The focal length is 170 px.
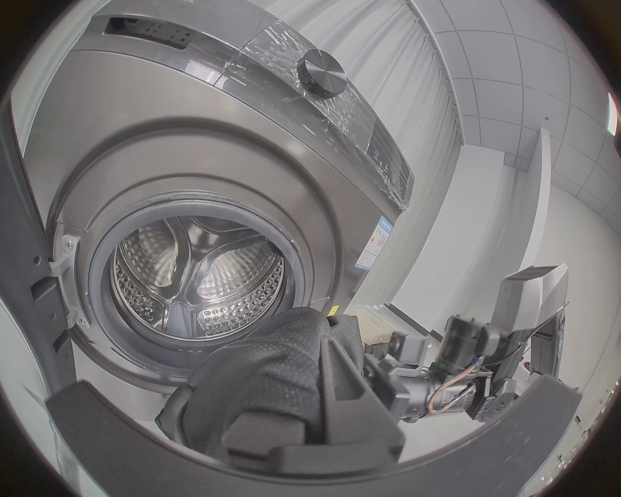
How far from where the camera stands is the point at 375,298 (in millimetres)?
1890

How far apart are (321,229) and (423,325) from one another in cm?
247.7

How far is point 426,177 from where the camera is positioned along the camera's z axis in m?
1.40

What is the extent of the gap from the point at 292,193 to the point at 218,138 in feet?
0.33

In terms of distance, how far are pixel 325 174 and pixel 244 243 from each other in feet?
1.22

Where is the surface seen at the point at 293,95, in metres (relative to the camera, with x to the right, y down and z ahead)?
(-0.017, -0.154, 0.132)

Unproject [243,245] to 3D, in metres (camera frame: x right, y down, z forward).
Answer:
(-0.203, -0.010, 0.489)

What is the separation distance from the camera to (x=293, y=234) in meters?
0.23

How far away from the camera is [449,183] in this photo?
1826mm

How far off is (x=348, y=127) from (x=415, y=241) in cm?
205.5

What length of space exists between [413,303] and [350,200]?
2378 millimetres

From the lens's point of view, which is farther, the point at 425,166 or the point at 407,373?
the point at 425,166

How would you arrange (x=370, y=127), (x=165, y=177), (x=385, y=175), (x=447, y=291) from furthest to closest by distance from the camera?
(x=447, y=291) → (x=385, y=175) → (x=370, y=127) → (x=165, y=177)

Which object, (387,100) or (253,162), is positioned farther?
(387,100)

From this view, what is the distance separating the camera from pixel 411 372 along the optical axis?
0.414ft

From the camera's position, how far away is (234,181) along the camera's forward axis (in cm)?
15.9

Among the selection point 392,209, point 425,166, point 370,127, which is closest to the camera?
point 370,127

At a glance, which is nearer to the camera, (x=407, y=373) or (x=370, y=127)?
(x=407, y=373)

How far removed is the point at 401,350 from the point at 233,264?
49.9 cm

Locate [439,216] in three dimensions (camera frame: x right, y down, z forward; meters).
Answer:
(1.787, -0.439, 1.938)

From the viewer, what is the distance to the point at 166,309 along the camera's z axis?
0.40 meters

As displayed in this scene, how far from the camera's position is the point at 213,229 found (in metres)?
0.41

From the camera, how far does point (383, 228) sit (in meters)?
0.32
